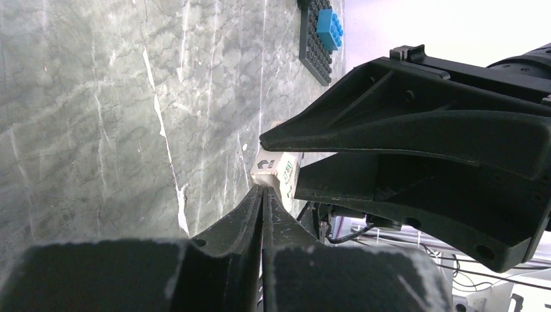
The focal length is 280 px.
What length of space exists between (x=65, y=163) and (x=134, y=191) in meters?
0.04

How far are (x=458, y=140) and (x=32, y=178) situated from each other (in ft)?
0.53

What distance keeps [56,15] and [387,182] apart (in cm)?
16.9

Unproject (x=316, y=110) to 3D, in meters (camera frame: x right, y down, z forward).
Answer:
(0.023, -0.027, 0.159)

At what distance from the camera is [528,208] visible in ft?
0.37

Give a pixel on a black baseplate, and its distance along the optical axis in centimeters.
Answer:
[316, 49], 38.7 centimeters

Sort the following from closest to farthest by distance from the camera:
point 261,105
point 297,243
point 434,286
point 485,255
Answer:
point 434,286 → point 297,243 → point 485,255 → point 261,105

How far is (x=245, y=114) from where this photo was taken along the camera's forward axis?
0.786 ft

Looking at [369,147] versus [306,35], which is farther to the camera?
[306,35]

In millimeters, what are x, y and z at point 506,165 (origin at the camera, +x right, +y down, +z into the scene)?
(83, 3, 99)

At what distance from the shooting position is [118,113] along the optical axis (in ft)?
0.43

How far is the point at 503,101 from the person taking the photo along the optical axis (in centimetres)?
10.2

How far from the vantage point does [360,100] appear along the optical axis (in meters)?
0.15

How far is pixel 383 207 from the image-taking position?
15.1 centimetres

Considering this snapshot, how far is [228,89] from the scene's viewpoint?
0.21m

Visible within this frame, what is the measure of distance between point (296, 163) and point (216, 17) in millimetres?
120

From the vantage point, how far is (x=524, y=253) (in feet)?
0.40

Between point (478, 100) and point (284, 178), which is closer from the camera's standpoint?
point (478, 100)
